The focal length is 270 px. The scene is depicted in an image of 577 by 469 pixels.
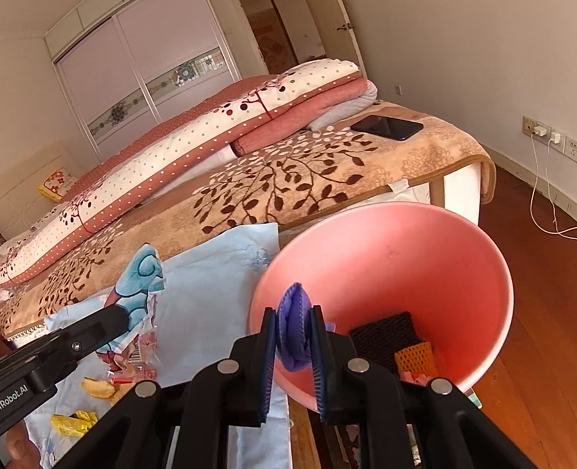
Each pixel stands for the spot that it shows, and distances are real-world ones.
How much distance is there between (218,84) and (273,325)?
2608 mm

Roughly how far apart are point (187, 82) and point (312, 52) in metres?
1.704

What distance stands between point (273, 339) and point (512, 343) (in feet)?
2.443

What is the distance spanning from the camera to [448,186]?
0.419 m

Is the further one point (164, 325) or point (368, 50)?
point (368, 50)

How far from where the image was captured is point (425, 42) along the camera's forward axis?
3.886 ft

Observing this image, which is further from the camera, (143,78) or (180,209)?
(143,78)

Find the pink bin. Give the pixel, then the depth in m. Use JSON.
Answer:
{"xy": [450, 265], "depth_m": 0.248}

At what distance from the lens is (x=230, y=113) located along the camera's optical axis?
21.84 inches

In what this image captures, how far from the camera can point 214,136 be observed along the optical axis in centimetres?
57.3

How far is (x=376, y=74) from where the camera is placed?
2.007 metres

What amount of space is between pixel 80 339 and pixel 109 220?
2.228ft

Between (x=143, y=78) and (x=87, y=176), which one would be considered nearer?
(x=87, y=176)

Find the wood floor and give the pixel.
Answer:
[560, 221]

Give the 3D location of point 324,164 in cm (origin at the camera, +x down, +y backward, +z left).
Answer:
(-12.2, -45.7, -6.1)

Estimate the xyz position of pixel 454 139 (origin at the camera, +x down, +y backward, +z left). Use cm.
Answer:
(-17.3, -39.4, -29.2)

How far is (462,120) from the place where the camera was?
125.1 centimetres

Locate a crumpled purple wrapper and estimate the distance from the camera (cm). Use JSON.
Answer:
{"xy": [294, 327], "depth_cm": 10.8}

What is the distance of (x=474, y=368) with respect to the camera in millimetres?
118

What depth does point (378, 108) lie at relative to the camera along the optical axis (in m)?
0.603
